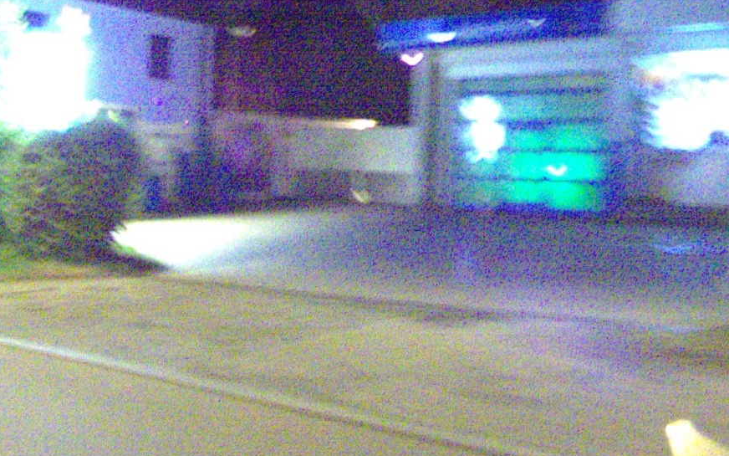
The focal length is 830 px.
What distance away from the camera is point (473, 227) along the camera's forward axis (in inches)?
665

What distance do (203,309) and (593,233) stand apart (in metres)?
8.06

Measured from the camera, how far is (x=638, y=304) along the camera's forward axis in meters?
9.56

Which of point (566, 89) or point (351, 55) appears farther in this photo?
point (351, 55)

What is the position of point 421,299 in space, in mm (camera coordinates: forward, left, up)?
(10603, -696, -853)

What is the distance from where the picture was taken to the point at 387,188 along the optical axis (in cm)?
2160

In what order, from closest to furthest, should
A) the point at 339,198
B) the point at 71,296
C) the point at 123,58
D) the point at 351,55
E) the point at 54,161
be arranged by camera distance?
the point at 71,296
the point at 54,161
the point at 339,198
the point at 123,58
the point at 351,55

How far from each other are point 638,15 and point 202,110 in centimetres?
1659

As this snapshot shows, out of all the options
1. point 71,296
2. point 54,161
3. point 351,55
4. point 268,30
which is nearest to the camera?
point 71,296

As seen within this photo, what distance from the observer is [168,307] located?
32.7 ft

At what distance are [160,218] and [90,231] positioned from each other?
494cm

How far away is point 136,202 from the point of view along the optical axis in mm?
13715

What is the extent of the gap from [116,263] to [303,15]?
42.2m

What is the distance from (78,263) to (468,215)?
30.4 feet

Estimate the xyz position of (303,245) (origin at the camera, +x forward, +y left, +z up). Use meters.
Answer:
(15.20, 1.11, -0.30)

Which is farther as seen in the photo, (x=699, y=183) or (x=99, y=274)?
(x=699, y=183)

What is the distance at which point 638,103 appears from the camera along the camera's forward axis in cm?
1791

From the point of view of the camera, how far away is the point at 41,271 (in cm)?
1313

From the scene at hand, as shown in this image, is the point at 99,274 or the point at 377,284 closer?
the point at 377,284

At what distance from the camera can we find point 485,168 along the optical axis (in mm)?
23142

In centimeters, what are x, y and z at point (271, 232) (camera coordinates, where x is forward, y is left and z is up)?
(1661, 188, -7)

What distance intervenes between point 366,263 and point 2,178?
6.33 metres

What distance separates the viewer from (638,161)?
17922 millimetres
